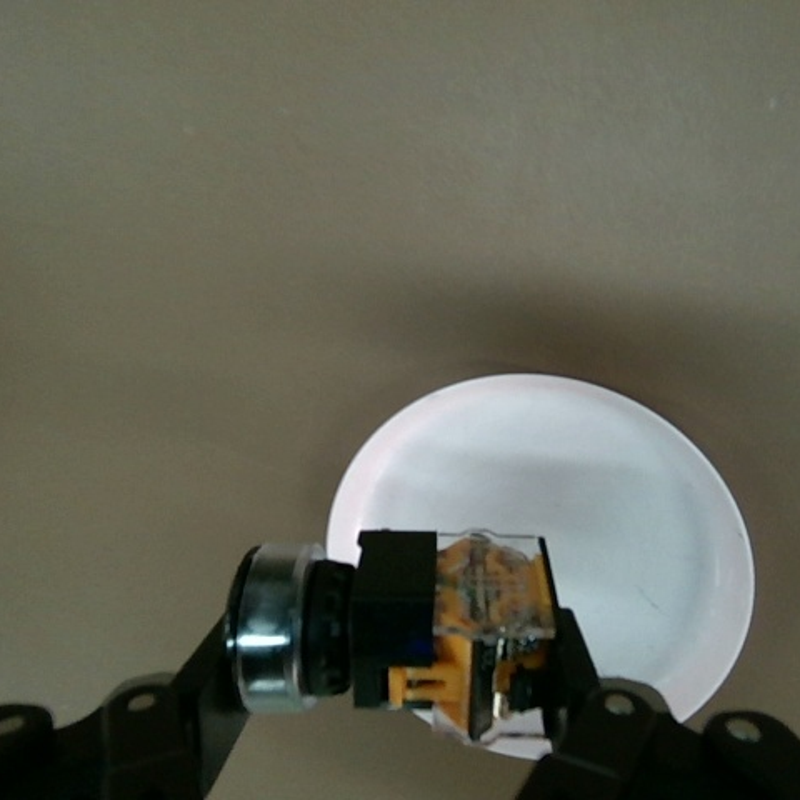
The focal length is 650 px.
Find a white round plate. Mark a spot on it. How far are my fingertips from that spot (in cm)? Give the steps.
Where the fingertips would meet: at (405, 637), depth: about 16.4 cm
White round plate: at (560, 459), depth: about 28.2 cm
Forward = object depth - fingertip depth = 28.2 - 16.4 = 11.8 cm
Right of the fingertips: about 6.0 cm
Down from the fingertips: about -3.5 cm
Total distance = sqrt(forward^2 + right^2 + down^2) = sqrt(11.8^2 + 6.0^2 + (-3.5)^2) = 13.7 cm
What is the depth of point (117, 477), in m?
0.34
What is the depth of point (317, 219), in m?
0.28
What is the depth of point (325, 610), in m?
0.13
